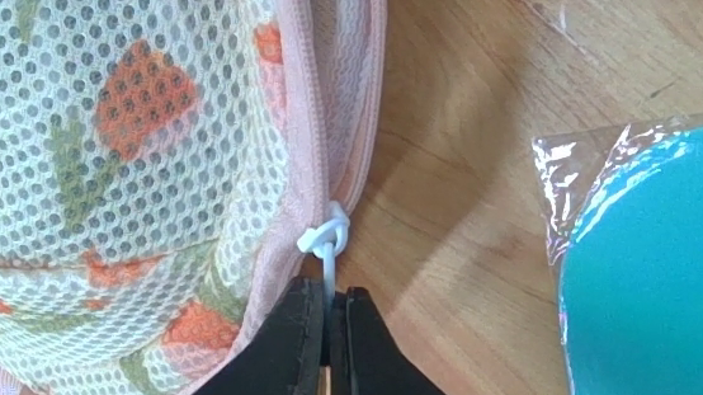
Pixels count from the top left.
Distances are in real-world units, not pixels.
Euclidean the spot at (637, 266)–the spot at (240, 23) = 3 inches
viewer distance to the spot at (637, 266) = 6 inches
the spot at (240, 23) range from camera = 6 inches
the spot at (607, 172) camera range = 6 inches
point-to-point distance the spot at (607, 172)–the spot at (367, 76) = 2 inches
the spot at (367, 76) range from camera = 6 inches
